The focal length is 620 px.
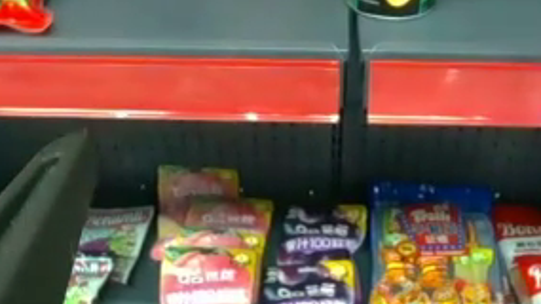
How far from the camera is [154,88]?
1.339 feet

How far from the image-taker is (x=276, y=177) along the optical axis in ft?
2.844

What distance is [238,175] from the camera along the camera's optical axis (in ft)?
2.851

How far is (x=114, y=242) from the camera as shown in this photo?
805mm

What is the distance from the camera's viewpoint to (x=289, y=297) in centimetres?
72.9

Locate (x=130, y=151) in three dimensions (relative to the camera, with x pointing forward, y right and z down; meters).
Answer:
(0.870, -0.193, 0.000)

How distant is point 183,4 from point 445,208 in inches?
18.97

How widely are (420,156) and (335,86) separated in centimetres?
46.0

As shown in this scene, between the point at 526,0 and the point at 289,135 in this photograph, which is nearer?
the point at 526,0

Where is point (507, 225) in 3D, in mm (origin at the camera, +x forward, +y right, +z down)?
(797, 314, 97)

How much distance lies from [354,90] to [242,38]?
0.081 meters

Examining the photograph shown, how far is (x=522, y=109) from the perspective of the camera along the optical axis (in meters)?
0.390

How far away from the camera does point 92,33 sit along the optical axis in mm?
424

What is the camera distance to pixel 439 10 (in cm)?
43.8

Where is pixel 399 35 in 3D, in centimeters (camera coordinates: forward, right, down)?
(41.4, 8.7, -7.7)

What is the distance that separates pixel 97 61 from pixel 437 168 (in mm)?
550

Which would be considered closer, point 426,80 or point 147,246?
point 426,80

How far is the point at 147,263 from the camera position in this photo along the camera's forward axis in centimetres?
79.2

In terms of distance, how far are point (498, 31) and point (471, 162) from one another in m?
0.442

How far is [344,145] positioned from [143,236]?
291 millimetres

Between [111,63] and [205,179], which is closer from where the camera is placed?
[111,63]
